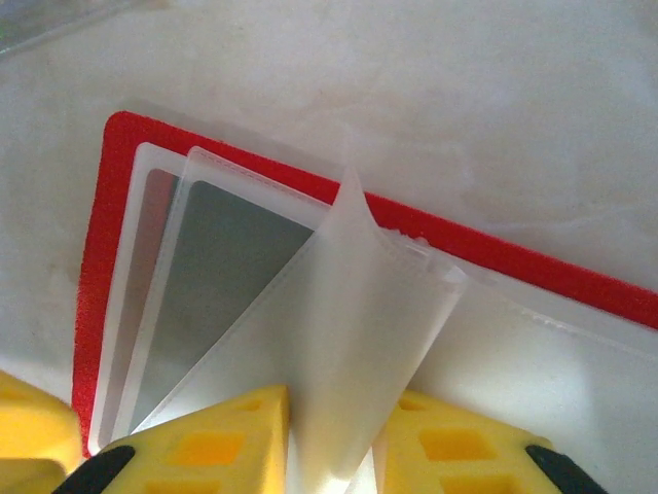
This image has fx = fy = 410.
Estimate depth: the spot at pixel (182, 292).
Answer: The estimated depth of the spot at pixel (182, 292) from the camera is 10cm.
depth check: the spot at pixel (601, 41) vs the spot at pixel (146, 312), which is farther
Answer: Checking the spot at pixel (601, 41) against the spot at pixel (146, 312), the farther from the camera turns out to be the spot at pixel (146, 312).
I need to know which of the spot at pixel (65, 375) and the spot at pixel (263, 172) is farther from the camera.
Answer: Between the spot at pixel (65, 375) and the spot at pixel (263, 172), the one lying at greater depth is the spot at pixel (65, 375).
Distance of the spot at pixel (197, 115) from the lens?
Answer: In camera coordinates, the spot at pixel (197, 115) has a depth of 10cm.
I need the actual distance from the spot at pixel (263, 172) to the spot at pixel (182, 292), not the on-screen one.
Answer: Between the spot at pixel (263, 172) and the spot at pixel (182, 292), the distance is 4cm.
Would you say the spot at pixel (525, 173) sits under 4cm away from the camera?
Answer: no
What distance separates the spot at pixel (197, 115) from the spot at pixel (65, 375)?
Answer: Taking depth into account, the spot at pixel (197, 115) and the spot at pixel (65, 375) are 9cm apart.
